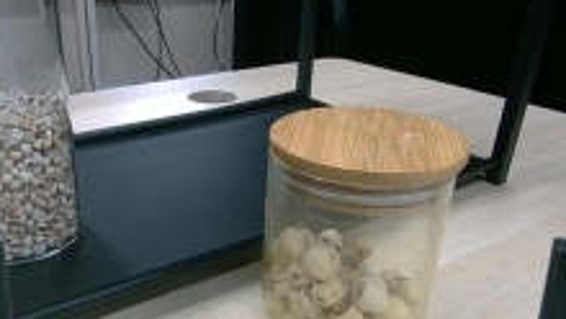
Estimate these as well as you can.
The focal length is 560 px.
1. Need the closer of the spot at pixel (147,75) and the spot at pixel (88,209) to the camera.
That's the spot at pixel (88,209).
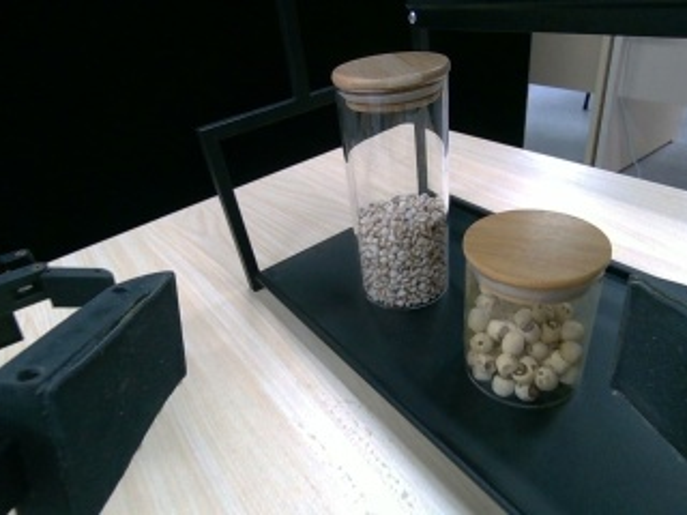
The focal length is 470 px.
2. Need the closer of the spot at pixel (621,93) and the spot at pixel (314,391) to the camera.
That's the spot at pixel (314,391).
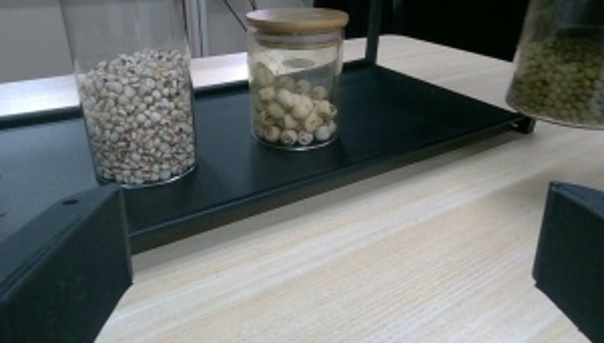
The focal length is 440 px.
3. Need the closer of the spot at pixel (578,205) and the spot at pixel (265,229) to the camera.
That's the spot at pixel (578,205).
